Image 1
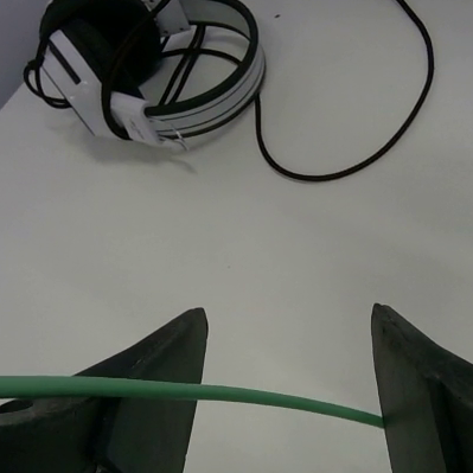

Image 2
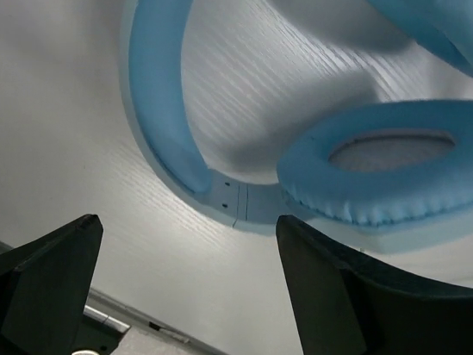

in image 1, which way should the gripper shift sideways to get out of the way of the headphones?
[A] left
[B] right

[B]

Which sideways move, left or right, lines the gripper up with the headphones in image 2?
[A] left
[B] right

[B]

